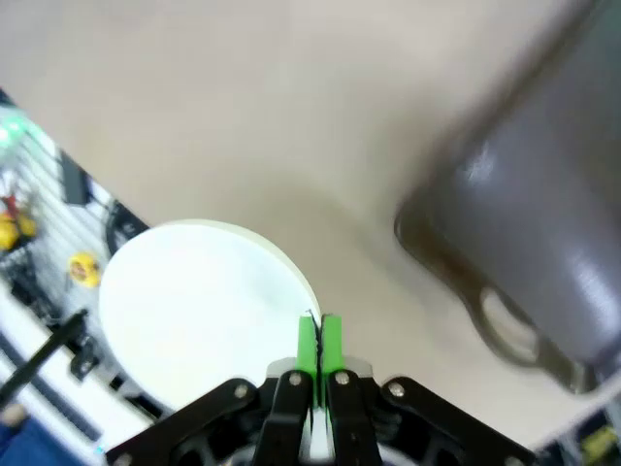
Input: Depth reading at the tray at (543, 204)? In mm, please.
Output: 211
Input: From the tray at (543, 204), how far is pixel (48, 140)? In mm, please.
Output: 655
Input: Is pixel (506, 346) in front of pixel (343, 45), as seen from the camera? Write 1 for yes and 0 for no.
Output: 0
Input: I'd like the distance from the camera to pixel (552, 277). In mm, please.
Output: 230
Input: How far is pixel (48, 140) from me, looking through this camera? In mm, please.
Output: 442
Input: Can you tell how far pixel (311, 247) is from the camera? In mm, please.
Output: 265
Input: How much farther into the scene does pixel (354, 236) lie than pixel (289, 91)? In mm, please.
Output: 35
